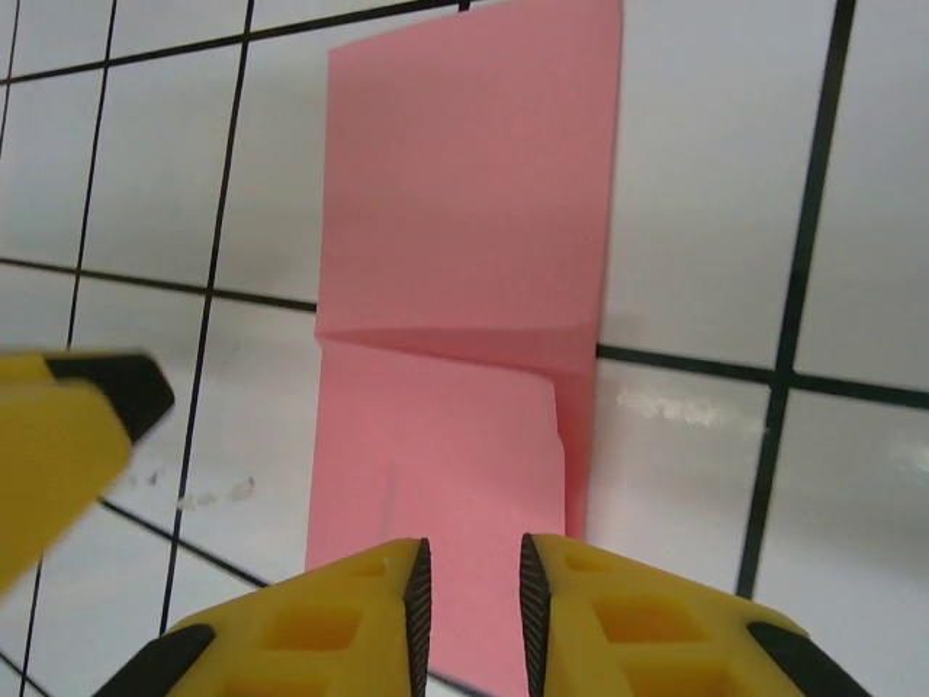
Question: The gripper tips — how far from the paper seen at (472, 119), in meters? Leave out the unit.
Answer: 0.128

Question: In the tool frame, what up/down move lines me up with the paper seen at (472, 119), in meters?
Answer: up 0.059

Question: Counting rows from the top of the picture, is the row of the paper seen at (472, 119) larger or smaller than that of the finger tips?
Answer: smaller

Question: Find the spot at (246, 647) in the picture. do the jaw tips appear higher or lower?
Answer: higher

